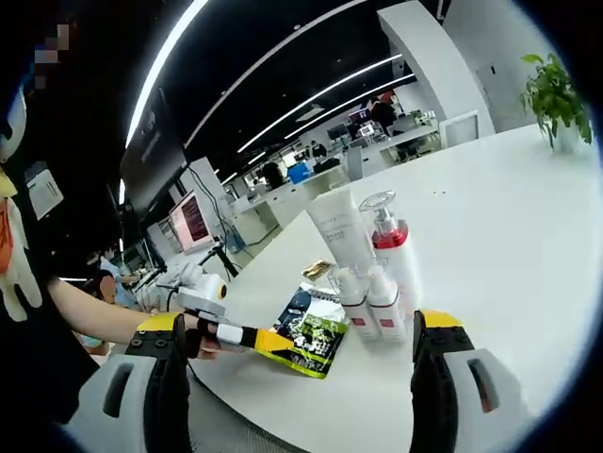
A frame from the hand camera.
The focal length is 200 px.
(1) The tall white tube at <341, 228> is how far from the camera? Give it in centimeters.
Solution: 22.2 centimeters
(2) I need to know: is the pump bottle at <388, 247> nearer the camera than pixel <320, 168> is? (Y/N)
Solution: Y
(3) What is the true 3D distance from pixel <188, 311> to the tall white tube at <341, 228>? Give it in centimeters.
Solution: 24.6 centimeters
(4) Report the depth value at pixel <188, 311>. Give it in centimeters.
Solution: 24.4 centimeters
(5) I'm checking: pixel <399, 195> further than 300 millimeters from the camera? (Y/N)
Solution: Y
